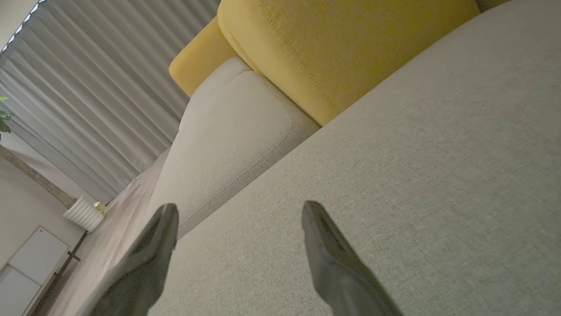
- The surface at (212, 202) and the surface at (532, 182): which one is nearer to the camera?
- The closer one is the surface at (532, 182).
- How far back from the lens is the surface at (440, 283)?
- It's about 189 mm away.
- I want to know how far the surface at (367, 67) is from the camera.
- Roughly 555 mm.
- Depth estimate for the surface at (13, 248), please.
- 2447 mm.
